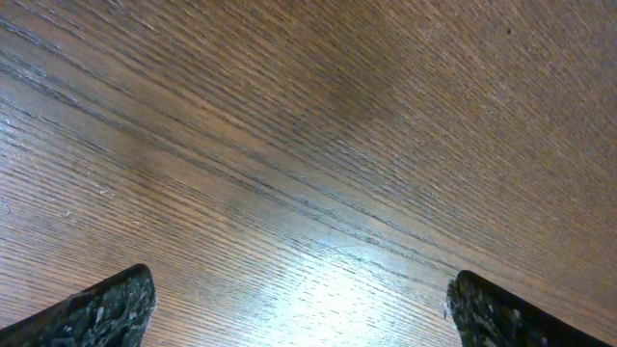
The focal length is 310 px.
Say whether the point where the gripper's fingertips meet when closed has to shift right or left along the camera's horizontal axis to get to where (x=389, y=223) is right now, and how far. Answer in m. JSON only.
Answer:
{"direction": "right", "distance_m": 0.036}

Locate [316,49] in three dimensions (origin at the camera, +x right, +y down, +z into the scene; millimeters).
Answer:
(2, -42, 106)

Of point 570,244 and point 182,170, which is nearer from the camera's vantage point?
point 182,170

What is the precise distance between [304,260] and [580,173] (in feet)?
0.463

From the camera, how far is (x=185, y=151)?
0.360 ft

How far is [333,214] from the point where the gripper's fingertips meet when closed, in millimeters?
41

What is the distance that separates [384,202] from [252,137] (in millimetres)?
62

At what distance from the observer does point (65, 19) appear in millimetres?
90

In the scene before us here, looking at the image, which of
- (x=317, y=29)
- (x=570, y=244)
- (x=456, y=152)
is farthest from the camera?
(x=570, y=244)

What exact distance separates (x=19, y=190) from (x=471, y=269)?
19.4cm

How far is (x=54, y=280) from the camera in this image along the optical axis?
4.61 inches

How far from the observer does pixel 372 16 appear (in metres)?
0.106

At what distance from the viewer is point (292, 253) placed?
0.441 feet

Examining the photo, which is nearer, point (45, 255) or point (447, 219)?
point (45, 255)

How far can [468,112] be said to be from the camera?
127 millimetres

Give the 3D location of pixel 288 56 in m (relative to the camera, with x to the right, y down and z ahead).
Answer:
(-0.007, -0.040, 0.105)

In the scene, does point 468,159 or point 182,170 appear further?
point 468,159

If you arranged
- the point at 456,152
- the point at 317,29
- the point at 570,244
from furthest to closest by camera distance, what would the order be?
1. the point at 570,244
2. the point at 456,152
3. the point at 317,29

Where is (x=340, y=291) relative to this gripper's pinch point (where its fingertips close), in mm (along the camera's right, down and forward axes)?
(15, 22, 53)

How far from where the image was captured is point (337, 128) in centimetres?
11.8

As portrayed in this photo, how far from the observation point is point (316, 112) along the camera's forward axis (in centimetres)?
11.4

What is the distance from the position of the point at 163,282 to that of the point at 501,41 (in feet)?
0.537

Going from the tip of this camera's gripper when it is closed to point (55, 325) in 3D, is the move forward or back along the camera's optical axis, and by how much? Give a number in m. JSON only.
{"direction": "back", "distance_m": 0.036}

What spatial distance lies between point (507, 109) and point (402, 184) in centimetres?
5.4

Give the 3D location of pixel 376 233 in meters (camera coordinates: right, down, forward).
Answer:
(0.030, 0.027, 0.140)

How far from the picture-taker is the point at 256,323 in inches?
5.70

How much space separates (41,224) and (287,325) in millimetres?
108
